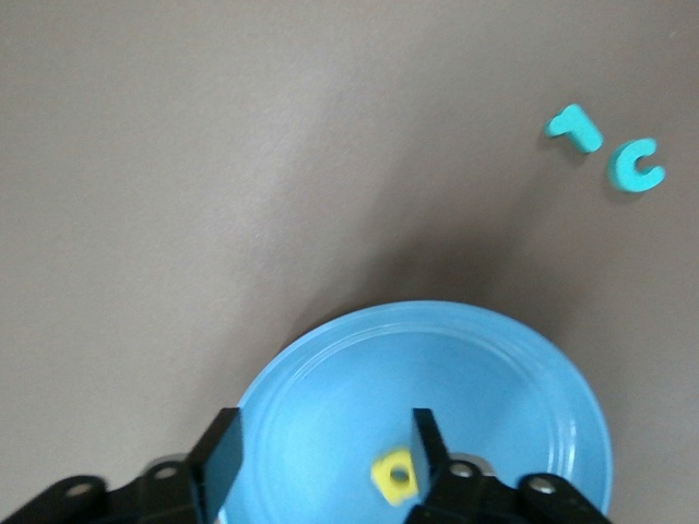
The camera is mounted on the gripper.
Input: Checking: how far is point <179, 297> from my camera right now?
a: 216 mm b: 153 mm
Output: a
Input: Work out how far point <589, 71> is from the camera's viewpoint.
a: 202 mm b: 102 mm c: 397 mm
Output: a
Input: In this picture, how far from the camera is point <134, 108>?
a: 129 mm b: 200 mm
Output: b
Input: Report the depth value at point <203, 209>.
a: 338 mm b: 209 mm
Output: b
Input: depth of point <563, 379>
a: 365 mm b: 207 mm c: 644 mm
Output: b
Input: What distance is there between point <505, 133> and point <563, 379>?
a: 254 mm b: 60 mm c: 124 mm d: 521 mm
Output: c
Input: Find the distance between point <505, 133> and the camera.
a: 76 mm b: 125 mm c: 46 mm d: 206 mm
Output: d
